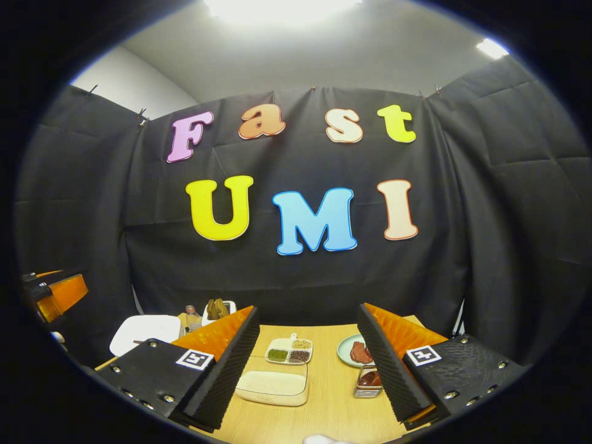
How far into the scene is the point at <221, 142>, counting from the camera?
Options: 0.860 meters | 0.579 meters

0.860 meters

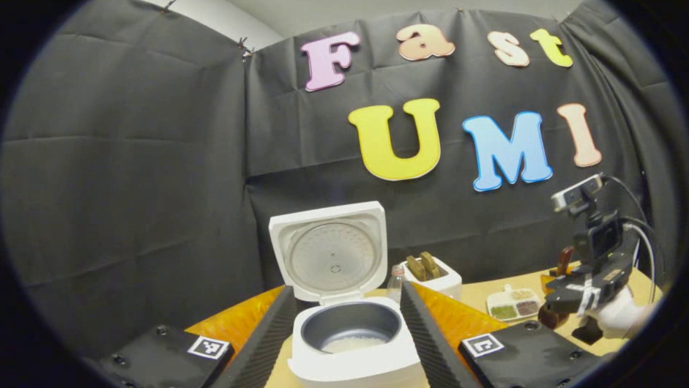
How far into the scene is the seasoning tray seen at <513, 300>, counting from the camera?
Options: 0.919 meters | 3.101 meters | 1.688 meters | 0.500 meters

0.500 meters

